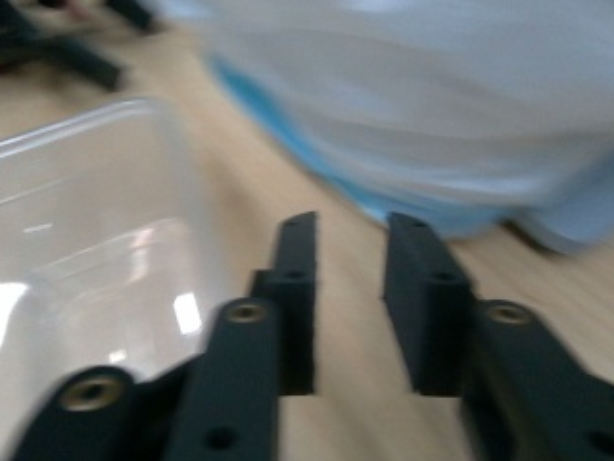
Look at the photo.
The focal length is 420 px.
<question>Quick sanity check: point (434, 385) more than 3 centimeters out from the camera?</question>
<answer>Yes</answer>
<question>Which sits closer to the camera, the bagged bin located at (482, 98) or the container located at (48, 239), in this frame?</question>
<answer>bagged bin</answer>
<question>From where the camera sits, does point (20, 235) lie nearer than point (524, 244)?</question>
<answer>No</answer>
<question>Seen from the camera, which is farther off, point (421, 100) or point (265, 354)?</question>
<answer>point (421, 100)</answer>
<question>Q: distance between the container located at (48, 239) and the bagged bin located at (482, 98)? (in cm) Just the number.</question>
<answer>21.7</answer>
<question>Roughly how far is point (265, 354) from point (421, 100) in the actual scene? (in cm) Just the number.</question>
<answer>8.3</answer>
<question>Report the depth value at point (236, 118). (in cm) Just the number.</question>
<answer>25.8</answer>
